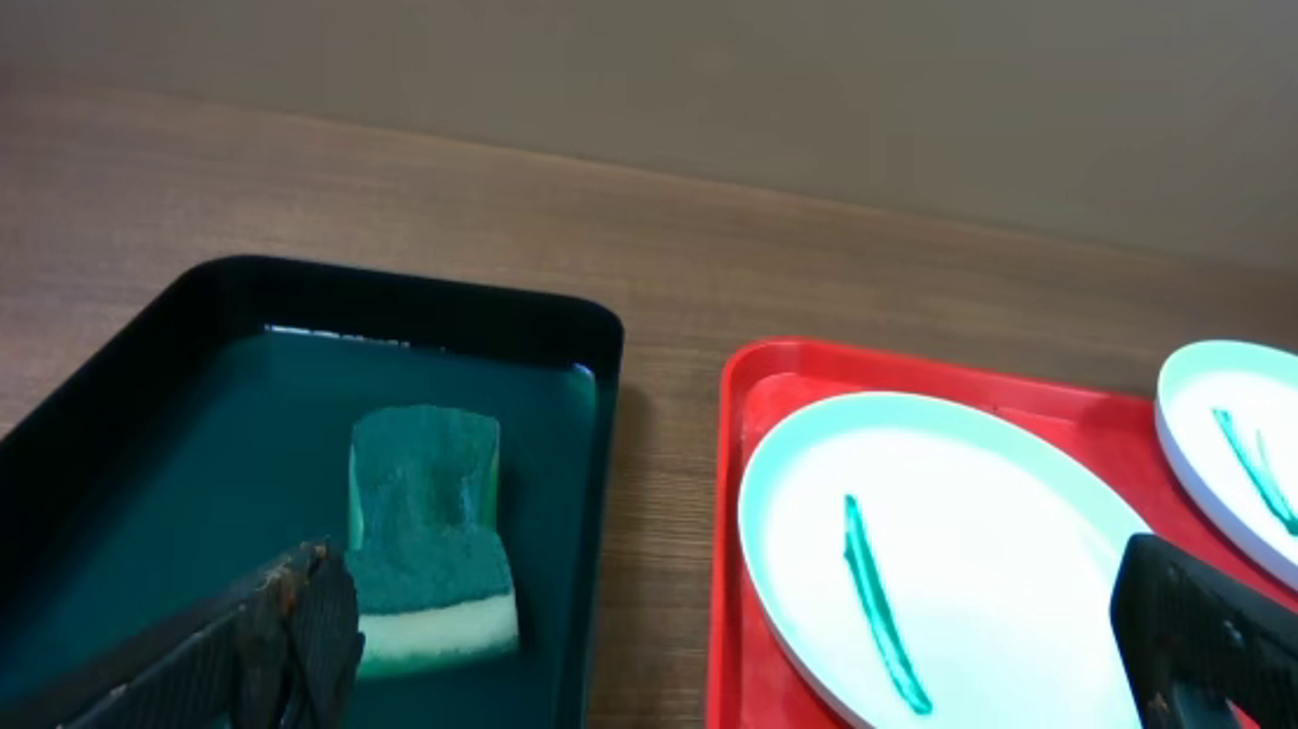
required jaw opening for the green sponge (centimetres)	4.4
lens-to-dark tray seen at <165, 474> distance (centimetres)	27.3
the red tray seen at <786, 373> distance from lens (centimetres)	40.3
